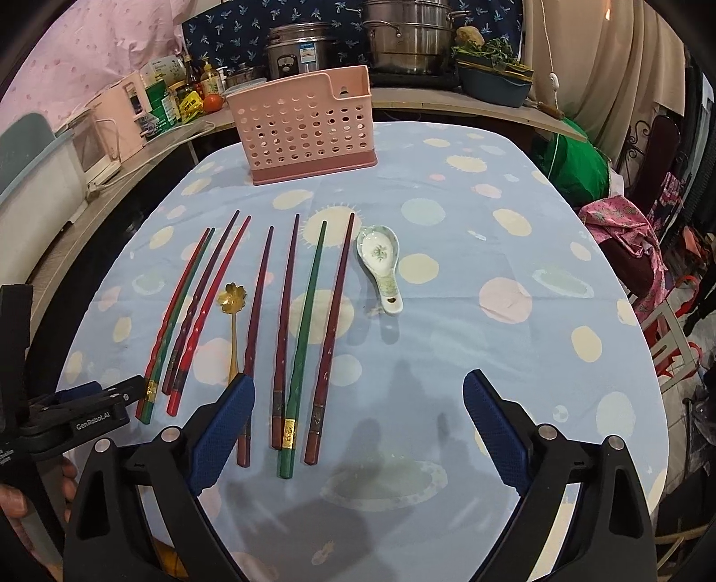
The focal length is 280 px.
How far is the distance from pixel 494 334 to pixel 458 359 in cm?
3.6

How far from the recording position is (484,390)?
0.095m

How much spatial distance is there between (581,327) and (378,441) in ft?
0.633

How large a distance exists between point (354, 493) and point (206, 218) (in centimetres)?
36.1

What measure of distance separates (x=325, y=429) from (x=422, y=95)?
0.768 m

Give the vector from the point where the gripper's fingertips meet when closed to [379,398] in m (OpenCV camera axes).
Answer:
(0.012, 0.027, 0.044)

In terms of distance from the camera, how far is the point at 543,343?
18.0 centimetres

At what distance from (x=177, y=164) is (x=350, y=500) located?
2.638 feet

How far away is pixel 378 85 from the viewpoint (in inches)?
25.46

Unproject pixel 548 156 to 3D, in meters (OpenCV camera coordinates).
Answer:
(0.624, -0.478, 0.669)

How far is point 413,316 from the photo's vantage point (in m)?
0.208

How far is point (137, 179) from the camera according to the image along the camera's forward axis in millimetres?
367

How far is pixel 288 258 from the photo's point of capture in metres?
0.257

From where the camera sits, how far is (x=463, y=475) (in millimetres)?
136

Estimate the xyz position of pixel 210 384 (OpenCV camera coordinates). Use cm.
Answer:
(-11.6, 6.5, 18.6)

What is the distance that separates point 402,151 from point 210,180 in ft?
1.091

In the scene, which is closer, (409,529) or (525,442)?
(525,442)

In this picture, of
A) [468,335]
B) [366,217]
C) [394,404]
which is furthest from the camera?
[366,217]

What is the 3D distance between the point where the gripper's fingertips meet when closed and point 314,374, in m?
0.068

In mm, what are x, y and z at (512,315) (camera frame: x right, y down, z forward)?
(121, 11, 198)

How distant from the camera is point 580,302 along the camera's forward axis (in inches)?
7.76

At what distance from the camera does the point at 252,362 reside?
19.3 cm

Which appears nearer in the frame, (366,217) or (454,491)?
(454,491)

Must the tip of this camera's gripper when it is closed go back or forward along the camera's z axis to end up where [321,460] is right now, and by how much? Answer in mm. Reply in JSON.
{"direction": "forward", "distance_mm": 21}

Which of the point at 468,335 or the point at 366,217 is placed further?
the point at 366,217

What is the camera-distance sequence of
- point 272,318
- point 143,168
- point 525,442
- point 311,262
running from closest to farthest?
point 525,442 < point 272,318 < point 311,262 < point 143,168

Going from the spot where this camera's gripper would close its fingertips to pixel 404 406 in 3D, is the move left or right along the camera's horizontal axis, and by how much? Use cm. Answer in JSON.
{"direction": "right", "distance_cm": 2.7}
